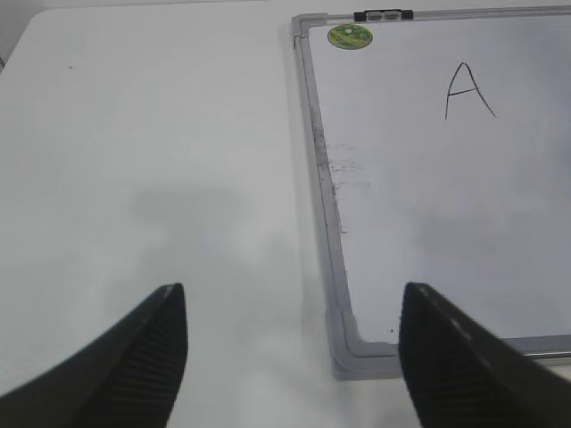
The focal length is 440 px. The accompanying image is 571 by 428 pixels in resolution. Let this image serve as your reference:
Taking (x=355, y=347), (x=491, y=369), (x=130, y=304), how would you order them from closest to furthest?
(x=491, y=369) < (x=355, y=347) < (x=130, y=304)

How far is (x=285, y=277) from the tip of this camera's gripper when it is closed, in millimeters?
217

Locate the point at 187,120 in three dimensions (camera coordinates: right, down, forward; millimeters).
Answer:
(-100, -80, 447)

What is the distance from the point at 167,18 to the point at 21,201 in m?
0.308

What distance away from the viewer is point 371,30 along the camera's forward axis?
538 millimetres

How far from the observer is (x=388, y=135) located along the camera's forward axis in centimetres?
42.5

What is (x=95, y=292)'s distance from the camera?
1.084 ft

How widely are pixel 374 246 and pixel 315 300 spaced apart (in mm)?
66

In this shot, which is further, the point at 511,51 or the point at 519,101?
the point at 511,51

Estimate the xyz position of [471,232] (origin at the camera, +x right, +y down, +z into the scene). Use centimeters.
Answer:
(14.9, 2.6, 35.5)

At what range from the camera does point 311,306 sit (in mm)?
321

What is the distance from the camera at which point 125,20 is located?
0.565m

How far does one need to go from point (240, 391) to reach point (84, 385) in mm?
234

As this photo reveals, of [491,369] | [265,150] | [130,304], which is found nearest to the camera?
[491,369]

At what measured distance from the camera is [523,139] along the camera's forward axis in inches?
16.48

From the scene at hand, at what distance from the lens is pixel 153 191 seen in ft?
1.283

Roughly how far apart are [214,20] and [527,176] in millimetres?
408

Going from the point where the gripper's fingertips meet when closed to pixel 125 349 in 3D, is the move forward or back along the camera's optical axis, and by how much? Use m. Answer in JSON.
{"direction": "back", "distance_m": 0.037}

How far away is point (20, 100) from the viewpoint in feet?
1.543

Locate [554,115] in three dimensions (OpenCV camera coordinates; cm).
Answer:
(26.7, -8.3, 43.9)

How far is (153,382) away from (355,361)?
21.5cm

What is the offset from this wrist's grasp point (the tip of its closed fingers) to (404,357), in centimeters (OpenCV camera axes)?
(2.9, 0.9, -0.6)

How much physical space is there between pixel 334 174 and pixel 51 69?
0.351 metres

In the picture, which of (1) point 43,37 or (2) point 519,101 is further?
(1) point 43,37

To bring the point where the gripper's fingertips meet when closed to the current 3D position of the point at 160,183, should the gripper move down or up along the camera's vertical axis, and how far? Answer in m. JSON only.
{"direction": "up", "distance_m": 0.046}

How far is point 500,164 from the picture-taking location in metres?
0.400

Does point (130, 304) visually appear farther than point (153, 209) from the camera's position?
No
